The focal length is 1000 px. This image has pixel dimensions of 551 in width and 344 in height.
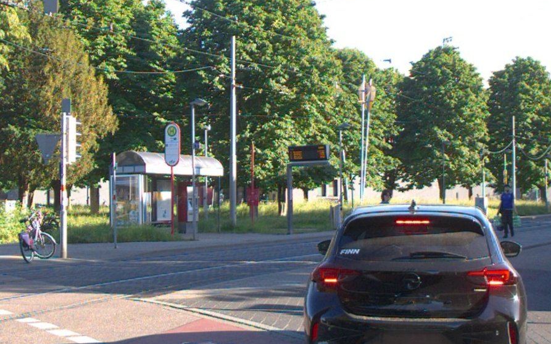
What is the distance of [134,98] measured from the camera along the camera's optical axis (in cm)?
5474

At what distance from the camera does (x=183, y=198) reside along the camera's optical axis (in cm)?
4026

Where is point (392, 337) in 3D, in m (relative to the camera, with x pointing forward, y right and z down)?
(7.21, 0.83, 1.13)

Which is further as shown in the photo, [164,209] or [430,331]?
[164,209]

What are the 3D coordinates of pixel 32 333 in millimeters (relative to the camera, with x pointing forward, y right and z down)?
(11298, -2798, 1770)

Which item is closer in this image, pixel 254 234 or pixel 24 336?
pixel 24 336

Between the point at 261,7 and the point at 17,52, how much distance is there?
51.3 ft

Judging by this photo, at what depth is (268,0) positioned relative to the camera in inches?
2036

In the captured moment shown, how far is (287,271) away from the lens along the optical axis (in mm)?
19907

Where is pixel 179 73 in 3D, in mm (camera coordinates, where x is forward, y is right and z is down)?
(53134, -5172, -5013)

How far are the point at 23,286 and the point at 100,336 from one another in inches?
265

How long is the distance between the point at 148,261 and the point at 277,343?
1300 centimetres

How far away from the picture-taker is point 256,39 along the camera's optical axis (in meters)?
50.3

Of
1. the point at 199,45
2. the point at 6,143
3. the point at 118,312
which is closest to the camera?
the point at 118,312

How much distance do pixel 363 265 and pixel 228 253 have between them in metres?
19.7

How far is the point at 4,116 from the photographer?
41.2 metres

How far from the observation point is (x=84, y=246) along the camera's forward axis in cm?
2775

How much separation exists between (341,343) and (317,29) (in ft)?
154

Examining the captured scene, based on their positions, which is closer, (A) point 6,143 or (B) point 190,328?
(B) point 190,328

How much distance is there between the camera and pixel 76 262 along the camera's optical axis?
905 inches

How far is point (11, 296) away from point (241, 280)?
430 cm

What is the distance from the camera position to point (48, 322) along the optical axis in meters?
12.0

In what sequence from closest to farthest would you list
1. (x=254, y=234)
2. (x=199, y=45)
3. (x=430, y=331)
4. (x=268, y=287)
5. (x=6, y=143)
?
(x=430, y=331)
(x=268, y=287)
(x=254, y=234)
(x=6, y=143)
(x=199, y=45)
